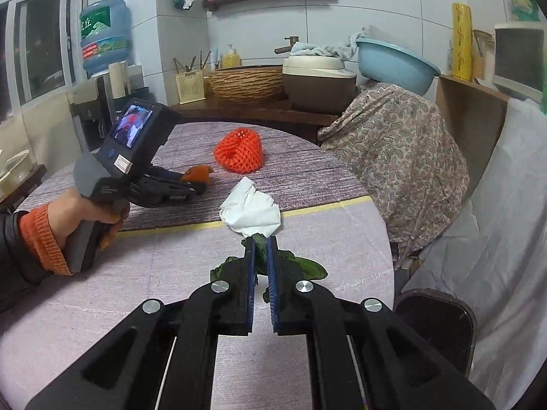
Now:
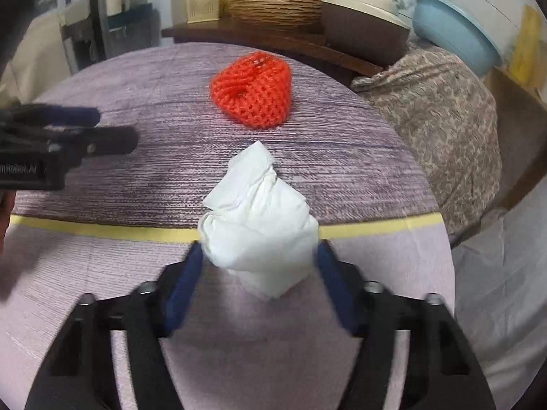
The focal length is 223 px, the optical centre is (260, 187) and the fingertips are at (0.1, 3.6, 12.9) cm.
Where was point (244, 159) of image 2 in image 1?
[238, 185]
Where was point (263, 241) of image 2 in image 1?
[251, 213]
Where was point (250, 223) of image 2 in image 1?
[245, 209]
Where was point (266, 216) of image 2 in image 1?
[252, 204]
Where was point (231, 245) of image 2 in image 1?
[236, 218]
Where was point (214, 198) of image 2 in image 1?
[225, 203]
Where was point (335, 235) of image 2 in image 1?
[291, 214]
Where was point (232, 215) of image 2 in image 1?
[235, 207]
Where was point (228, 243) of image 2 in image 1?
[235, 218]
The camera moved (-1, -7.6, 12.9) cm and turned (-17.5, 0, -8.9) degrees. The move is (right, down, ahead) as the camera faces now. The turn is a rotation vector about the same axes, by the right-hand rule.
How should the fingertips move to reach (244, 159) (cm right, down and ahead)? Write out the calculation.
Same point in image 1: (238, 185)
Lens distortion: small
With the camera's turn undone = (238, 185) rotated by (17.5, 0, 8.9) degrees = (243, 111)
Shift in y = 111 - 159 = -48 px
Pixels from centre = 111 - 187 = -76 px
Depth = (focal length * move down - pixels from centre * move ahead) / shift = (223 * (-7.6) - (-76) * 12.9) / (-48) = (-1694.8 - (-980.4)) / (-48) = -714.4 / (-48) = 14.9 cm
Right of the camera = (x - centre x) * depth / focal length = (244 - 260) * 14.9 / 223 = -1.1 cm
Down from the camera = (y - centre y) * depth / focal length = (159 - 187) * 14.9 / 223 = -1.9 cm
Offset = (right, down, depth) - fingertips = (-1.1, -1.9, 14.9) - (0.1, 3.6, 12.9) = (-1.2, -5.5, 2.0) cm
Is that point where the fingertips would close? no
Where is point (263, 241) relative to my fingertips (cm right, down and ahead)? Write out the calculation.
Same point in image 1: (251, 213)
Lens distortion: small
With the camera's turn undone = (251, 213) rotated by (17.5, 0, 8.9) degrees = (252, 143)
Shift in y = 143 - 241 = -98 px
Pixels from centre = 143 - 187 = -44 px
Depth = (focal length * move down - pixels from centre * move ahead) / shift = (223 * (-7.6) - (-44) * 12.9) / (-98) = (-1694.8 - (-567.6)) / (-98) = -1127.2 / (-98) = 11.5 cm
Right of the camera = (x - centre x) * depth / focal length = (263 - 260) * 11.5 / 223 = 0.2 cm
Down from the camera = (y - centre y) * depth / focal length = (241 - 187) * 11.5 / 223 = 2.8 cm
Offset = (right, down, depth) - fingertips = (0.2, 2.8, 11.5) - (0.1, 3.6, 12.9) = (0.1, -0.8, -1.4) cm
Is that point where the fingertips would close? maybe
